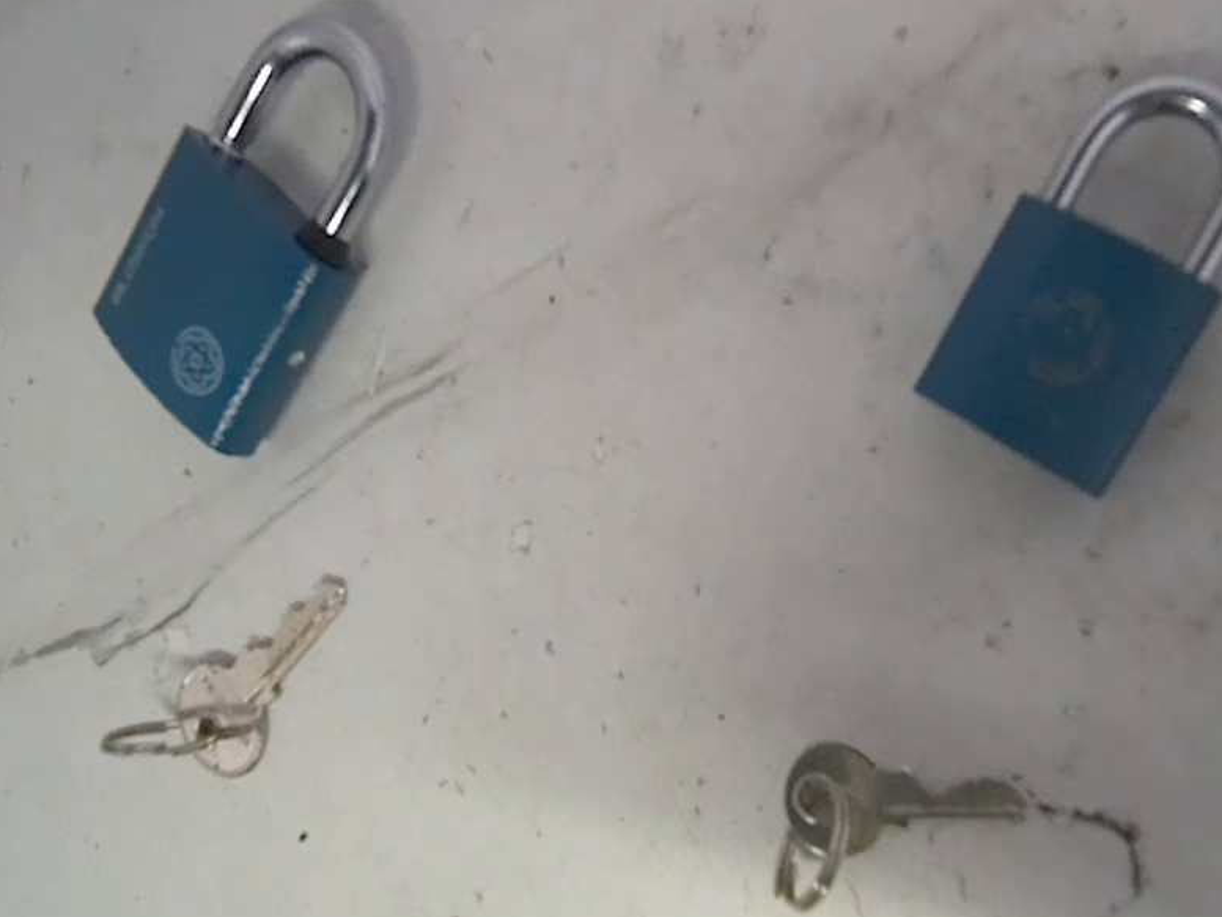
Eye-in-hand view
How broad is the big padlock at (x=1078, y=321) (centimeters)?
Best guess: 2.4 centimeters.
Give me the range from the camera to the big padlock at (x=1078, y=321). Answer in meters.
Its depth is about 0.118 meters.
